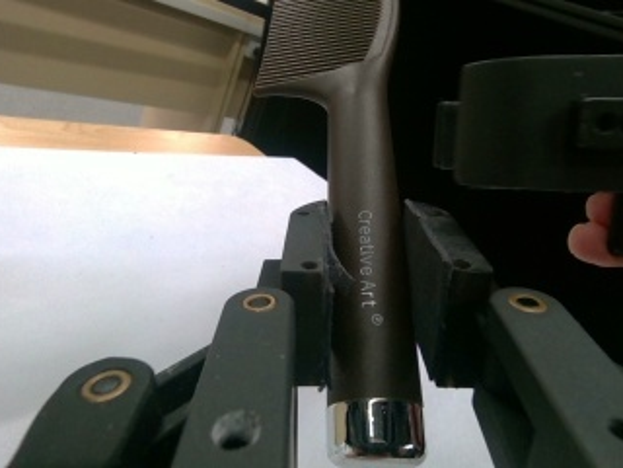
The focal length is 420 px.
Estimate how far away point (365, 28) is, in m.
0.149
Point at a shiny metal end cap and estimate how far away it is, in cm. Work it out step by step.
Location: (376, 424)
Edges: (330, 434), (423, 430)
Span in pixels = √((423 - 330)² + (434 - 430)²) = 93 px
Physical span ≈ 1.7 cm
Distance = focal length · physical span / span in pixels = 420 · 1.7 / 93 = 7.7 cm
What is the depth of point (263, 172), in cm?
42.6
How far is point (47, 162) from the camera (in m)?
0.292
